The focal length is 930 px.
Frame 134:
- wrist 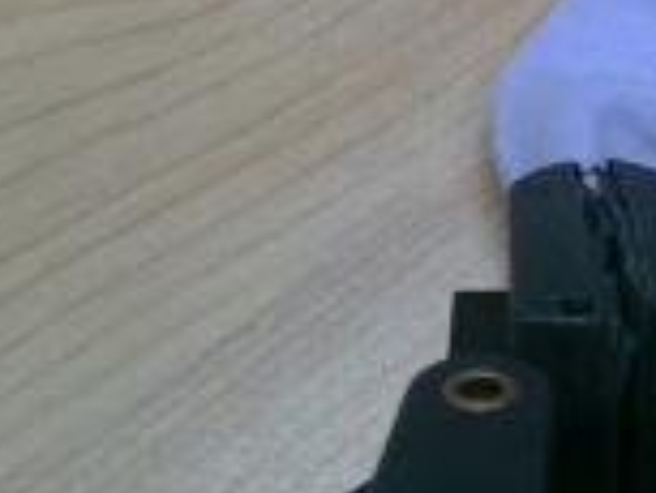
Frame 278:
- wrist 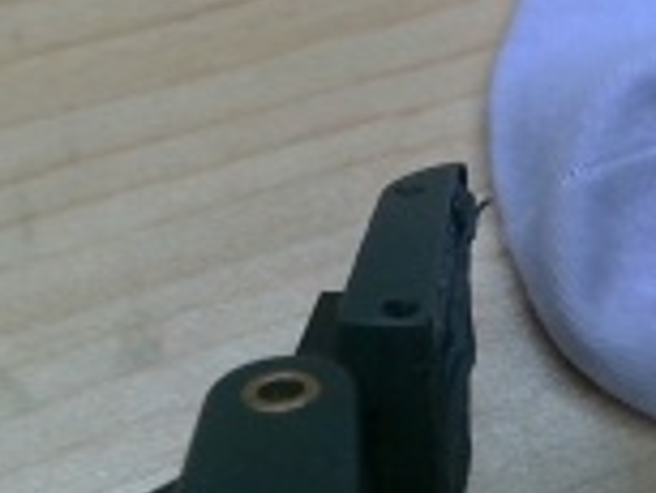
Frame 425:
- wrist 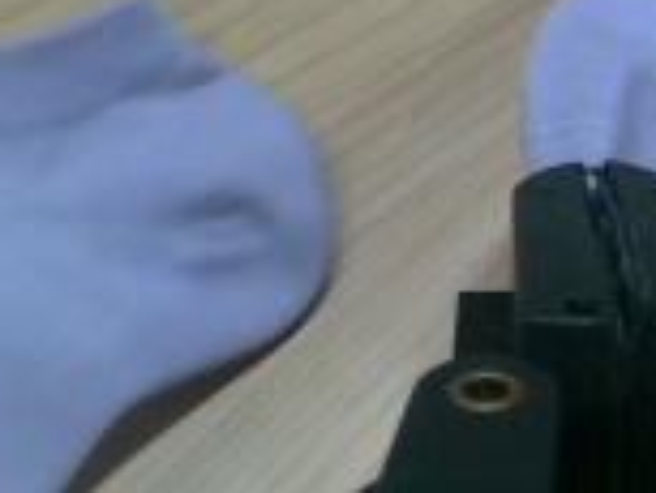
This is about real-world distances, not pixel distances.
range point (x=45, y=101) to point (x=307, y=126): 46 mm
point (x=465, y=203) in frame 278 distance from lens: 99 mm
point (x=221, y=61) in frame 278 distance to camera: 142 mm
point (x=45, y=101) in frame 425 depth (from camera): 178 mm
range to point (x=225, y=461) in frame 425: 157 mm
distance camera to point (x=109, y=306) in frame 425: 166 mm
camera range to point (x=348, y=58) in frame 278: 140 mm
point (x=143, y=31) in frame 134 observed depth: 136 mm
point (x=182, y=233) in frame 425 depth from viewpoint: 172 mm
